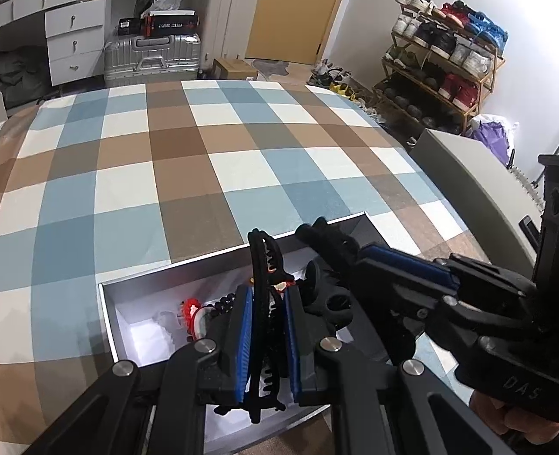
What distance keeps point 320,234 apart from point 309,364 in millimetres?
72

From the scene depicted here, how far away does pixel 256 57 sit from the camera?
1861 millimetres

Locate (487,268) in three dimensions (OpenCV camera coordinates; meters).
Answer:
(0.141, 0.027, 0.139)

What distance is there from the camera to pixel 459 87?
100.3 cm

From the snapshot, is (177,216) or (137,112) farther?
(137,112)

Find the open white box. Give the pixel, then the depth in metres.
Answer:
[109, 314], 0.105 metres

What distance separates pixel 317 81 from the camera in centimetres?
164.0

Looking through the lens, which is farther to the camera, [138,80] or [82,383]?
[138,80]

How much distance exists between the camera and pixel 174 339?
6.26 inches

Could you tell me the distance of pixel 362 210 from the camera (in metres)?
0.29

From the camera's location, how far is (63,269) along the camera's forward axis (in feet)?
0.53

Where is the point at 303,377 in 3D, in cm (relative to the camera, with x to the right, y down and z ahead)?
(0.7, 4.3, 6.8)

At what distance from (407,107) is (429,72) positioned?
259 mm

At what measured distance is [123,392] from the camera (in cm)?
5.3

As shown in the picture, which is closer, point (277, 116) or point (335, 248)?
point (335, 248)

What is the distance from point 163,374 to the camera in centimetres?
6.7

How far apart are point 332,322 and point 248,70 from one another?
4.442 feet

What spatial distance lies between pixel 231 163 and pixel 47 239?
207 millimetres
